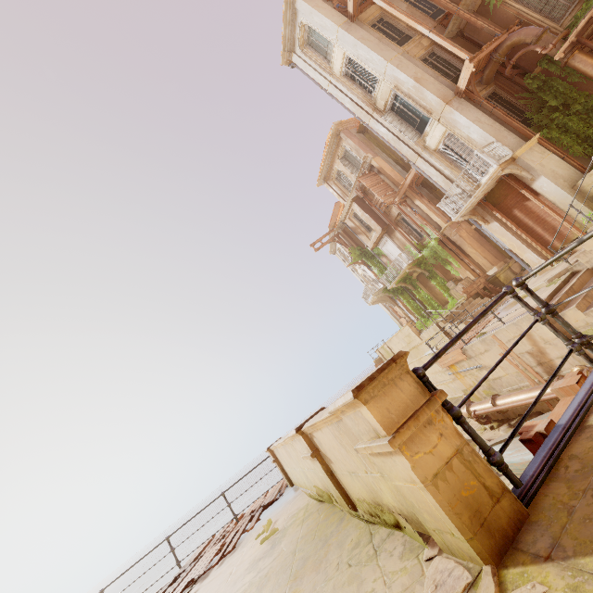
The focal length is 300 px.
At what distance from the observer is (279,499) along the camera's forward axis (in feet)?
25.7

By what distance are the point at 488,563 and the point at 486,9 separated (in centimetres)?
1942

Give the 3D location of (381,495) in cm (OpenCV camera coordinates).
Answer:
(79, 185, 275)

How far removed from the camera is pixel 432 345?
63.6 feet

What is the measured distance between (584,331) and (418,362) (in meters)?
14.2

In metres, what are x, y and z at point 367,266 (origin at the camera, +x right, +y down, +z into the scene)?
(6.99, -2.97, 29.23)

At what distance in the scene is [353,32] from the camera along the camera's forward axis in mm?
15672

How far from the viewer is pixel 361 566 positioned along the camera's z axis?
2564 millimetres

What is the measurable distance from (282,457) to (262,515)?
1.62 metres

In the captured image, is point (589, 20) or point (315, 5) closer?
point (589, 20)

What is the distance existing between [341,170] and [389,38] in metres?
11.0

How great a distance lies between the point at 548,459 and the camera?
2.04 meters

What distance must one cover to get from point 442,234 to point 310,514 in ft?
69.8

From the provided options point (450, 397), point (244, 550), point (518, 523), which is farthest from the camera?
point (450, 397)

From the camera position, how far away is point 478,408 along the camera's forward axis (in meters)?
12.2

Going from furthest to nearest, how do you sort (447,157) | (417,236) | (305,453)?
1. (417,236)
2. (447,157)
3. (305,453)

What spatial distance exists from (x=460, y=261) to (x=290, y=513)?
20602 mm

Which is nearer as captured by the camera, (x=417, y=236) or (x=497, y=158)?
(x=497, y=158)

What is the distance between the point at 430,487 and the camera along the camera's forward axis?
1.79 m

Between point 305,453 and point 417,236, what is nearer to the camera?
point 305,453

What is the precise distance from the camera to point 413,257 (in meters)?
23.7

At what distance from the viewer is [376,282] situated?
3083cm

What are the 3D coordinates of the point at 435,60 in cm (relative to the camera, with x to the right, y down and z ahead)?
(703, -1188, 1494)
